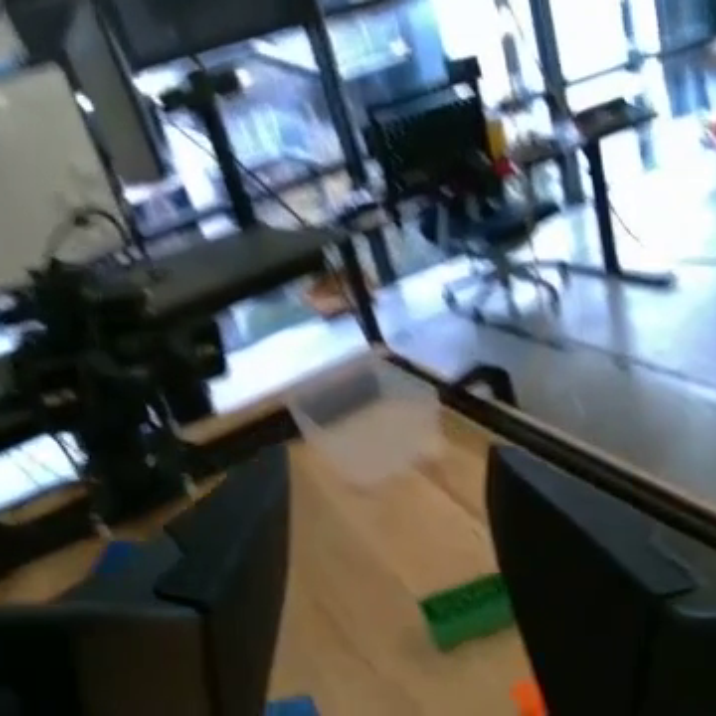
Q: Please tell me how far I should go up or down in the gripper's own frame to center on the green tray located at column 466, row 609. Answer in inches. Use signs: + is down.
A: 10.4
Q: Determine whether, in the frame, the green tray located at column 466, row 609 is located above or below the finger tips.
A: below
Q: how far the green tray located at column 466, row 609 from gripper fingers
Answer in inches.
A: 15.0
